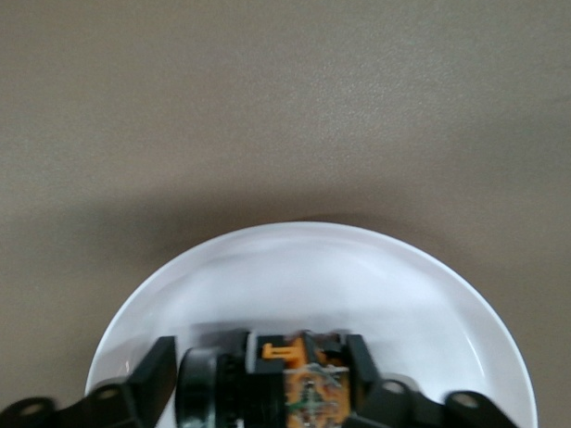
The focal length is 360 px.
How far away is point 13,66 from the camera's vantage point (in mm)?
147

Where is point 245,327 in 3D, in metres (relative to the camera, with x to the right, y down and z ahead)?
(-0.017, 0.049, 0.153)

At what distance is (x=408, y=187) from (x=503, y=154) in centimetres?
4.0

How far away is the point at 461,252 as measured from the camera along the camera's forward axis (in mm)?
151

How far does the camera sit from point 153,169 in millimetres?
151

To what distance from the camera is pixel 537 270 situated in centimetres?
15.1

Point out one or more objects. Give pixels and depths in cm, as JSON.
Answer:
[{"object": "orange switch", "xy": [286, 387], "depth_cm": 12.7}]

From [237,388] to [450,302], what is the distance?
0.295 feet

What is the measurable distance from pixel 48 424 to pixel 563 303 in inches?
7.66

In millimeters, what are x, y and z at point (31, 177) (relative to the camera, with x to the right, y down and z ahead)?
(-110, -16, 153)

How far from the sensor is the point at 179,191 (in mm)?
152

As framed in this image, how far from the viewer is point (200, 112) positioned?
14.7 cm

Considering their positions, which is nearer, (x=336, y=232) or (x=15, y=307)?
(x=336, y=232)

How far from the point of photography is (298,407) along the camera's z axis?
12.7cm

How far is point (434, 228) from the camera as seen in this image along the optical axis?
150 mm

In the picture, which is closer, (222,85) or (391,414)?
(391,414)

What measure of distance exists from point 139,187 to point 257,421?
0.339 feet

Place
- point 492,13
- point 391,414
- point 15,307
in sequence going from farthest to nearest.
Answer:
point 15,307
point 492,13
point 391,414
